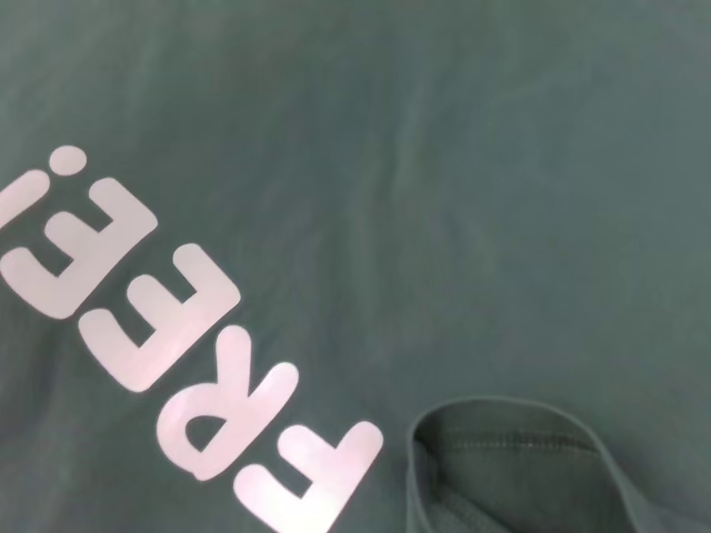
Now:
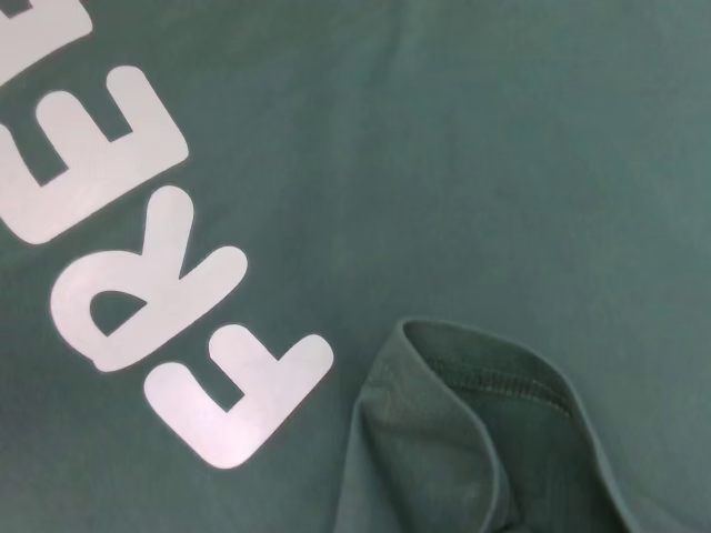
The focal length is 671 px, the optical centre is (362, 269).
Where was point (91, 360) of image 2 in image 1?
[192, 473]
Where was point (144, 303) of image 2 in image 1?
[225, 421]
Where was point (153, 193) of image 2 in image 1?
[219, 334]
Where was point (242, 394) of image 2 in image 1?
[311, 482]
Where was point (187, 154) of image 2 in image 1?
[240, 298]
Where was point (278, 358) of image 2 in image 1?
[335, 446]
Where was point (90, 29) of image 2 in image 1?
[156, 224]
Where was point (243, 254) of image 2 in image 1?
[295, 367]
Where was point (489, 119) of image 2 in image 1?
[484, 206]
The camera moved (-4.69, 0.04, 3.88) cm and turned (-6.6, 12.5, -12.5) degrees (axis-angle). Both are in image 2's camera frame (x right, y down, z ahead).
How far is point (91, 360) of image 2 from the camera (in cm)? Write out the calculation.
In image 1: (192, 473)
Lens distortion: small
Without the rotation = (192, 473) rotated by (6.6, -12.5, 12.5) degrees = (-4, 345)
Disparity in x = -4 - 91 = -95 px
Pixels from centre = -4 - 362 = -366 px
Depth = (focal length · move right - pixels from centre · move ahead) / disparity = (671 · (-4.69) - (-366) · 3.88) / (-95) = (-3146.99 - (-1420.08)) / (-95) = -1726.91 / (-95) = 18.2 cm
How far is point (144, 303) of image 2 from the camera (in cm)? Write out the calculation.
In image 1: (225, 421)
Lens distortion: small
Without the rotation = (225, 421) rotated by (6.6, -12.5, 12.5) degrees = (44, 299)
Disparity in x = 44 - 144 = -100 px
Pixels from centre = 44 - 362 = -318 px
Depth = (focal length · move right - pixels from centre · move ahead) / disparity = (671 · (-4.69) - (-318) · 3.88) / (-100) = (-3146.99 - (-1233.84)) / (-100) = -1913.15 / (-100) = 19.1 cm
